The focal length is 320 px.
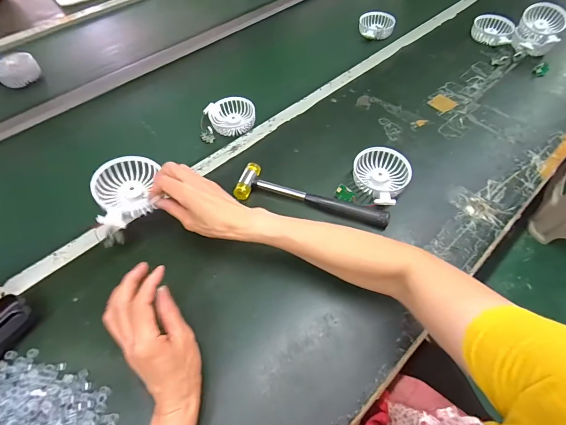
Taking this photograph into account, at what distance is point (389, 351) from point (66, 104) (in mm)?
790

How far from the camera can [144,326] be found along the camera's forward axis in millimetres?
328

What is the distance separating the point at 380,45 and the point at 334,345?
2.371 feet

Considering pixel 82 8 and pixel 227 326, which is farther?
pixel 82 8

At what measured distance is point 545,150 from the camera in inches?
21.61

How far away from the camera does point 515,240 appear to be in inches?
46.17

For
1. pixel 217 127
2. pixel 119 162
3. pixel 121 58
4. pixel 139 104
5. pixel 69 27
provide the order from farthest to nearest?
pixel 121 58 → pixel 69 27 → pixel 139 104 → pixel 217 127 → pixel 119 162

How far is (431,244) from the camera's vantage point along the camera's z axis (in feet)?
1.539

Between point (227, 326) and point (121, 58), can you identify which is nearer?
point (227, 326)

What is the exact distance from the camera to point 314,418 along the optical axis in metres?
0.364

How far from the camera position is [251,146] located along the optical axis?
22.86 inches

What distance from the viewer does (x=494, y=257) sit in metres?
1.130

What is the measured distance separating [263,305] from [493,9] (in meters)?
0.896

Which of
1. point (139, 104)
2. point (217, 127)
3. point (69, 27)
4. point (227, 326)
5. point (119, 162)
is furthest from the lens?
point (69, 27)

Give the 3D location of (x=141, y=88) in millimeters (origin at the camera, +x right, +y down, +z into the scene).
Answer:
(-342, -305, 786)

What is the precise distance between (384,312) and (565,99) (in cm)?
66.3

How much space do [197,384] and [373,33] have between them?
32.12 inches

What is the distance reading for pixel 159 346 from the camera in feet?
1.077

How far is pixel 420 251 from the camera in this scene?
0.353 metres

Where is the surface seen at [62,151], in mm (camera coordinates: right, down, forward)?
(-471, -132, 706)

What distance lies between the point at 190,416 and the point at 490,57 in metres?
0.887

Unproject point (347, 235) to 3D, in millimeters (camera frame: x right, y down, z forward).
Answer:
(80, 27, 390)

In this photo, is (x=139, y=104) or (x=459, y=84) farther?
(x=139, y=104)
